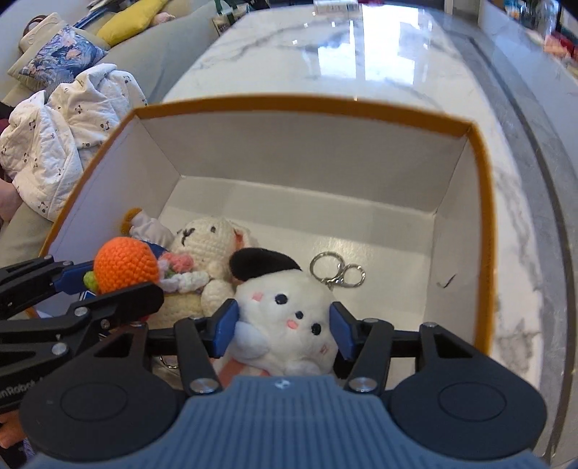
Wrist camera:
Give the depth of point 488,100 relative to the camera. (Unit: cm)

Somewhere near 29.5 cm.

How far does point 347,299 lie from the point of view of this shot (cm)?

I'd estimate 21.9 cm.

From the camera's point of view, which is nearer: point 383,119 or point 139,44?

Point 383,119 is the nearer one.

From where this photo was taken, how far away is point 316,23 (cm)?

Maybe 49.9 cm.

Which has the lower depth value, point 105,147 or point 190,205?

Point 105,147 is closer.

how far away is point 316,23 from point 190,205
(Unit: cm)

roughly 56.9 cm

